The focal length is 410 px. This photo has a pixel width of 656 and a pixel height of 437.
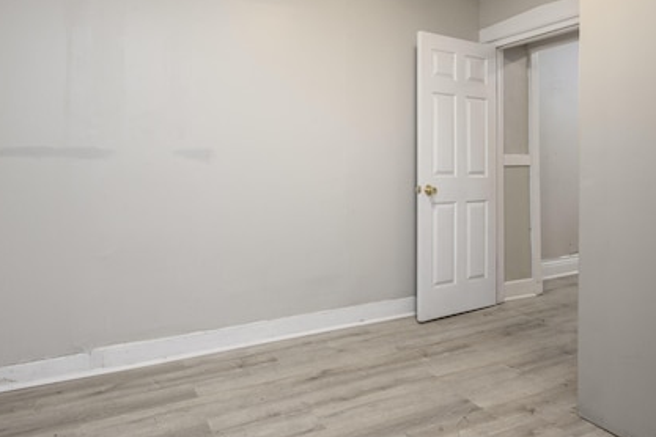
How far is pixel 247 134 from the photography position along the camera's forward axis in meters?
2.57

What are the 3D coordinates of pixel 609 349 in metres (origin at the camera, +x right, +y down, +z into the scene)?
(1.21, 0.56, 2.04)

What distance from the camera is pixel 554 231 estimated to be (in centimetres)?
464

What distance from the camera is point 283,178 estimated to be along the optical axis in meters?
2.74

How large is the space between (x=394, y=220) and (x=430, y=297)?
0.62 metres

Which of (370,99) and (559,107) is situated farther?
(559,107)

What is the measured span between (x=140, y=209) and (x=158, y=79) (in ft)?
2.54

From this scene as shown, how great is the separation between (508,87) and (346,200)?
1.87m

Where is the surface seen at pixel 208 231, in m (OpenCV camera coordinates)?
(-0.76, 0.08, 2.51)

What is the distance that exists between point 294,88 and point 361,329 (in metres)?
1.74

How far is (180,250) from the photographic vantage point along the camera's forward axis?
2428 millimetres

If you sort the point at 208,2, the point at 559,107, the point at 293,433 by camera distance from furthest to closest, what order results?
the point at 559,107, the point at 208,2, the point at 293,433

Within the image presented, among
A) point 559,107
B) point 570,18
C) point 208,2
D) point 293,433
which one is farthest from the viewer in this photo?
point 559,107

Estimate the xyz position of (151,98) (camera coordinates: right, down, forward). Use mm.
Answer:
(-1041, -707, 2238)

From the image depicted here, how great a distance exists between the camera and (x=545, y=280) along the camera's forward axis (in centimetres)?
438

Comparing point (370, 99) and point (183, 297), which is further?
point (370, 99)

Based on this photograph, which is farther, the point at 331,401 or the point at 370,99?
the point at 370,99

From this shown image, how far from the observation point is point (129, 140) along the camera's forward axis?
220 cm

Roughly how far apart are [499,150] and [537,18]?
1028 millimetres

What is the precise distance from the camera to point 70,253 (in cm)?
211

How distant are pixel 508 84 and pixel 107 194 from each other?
3.33 m

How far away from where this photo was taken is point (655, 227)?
1849 millimetres

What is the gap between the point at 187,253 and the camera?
2455 mm
